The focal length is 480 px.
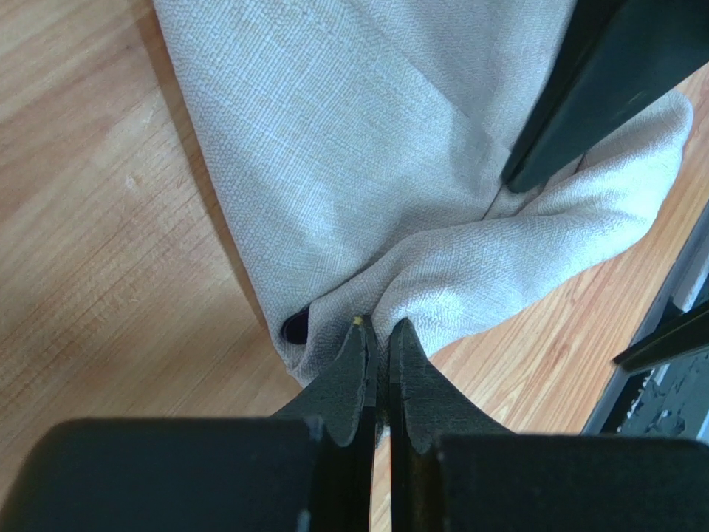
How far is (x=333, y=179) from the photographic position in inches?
5.43

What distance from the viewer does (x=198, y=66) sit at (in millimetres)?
114

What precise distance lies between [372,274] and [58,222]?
0.266 feet

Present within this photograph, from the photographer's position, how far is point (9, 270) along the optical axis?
10.7cm

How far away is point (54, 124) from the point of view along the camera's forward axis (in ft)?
0.35

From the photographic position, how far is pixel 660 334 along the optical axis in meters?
0.12

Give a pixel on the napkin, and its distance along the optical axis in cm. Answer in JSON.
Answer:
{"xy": [373, 143], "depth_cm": 14.4}

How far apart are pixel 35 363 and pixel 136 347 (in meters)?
0.02

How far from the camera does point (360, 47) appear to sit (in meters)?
0.14

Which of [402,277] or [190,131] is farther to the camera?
[402,277]

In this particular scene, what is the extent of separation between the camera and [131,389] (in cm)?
12.4

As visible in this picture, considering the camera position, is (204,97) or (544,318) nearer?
(204,97)

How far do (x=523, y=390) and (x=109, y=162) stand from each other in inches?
7.63

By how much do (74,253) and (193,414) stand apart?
0.05 m

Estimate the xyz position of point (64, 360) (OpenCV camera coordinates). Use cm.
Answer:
(-6.7, 2.2, 11.5)

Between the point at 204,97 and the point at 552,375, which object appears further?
the point at 552,375

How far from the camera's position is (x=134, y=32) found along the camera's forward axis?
11.3 centimetres

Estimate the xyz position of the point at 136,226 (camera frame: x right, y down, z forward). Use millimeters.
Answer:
(-52, -10, 119)
